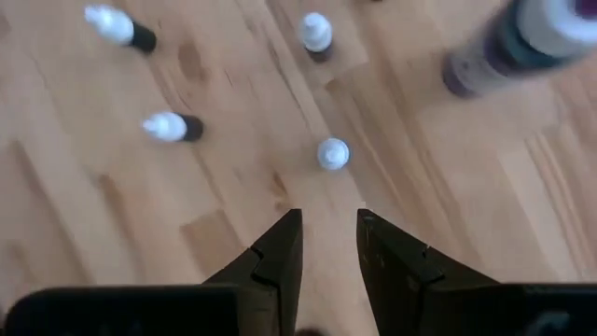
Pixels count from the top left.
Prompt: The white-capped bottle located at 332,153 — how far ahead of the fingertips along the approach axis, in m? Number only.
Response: 0.058

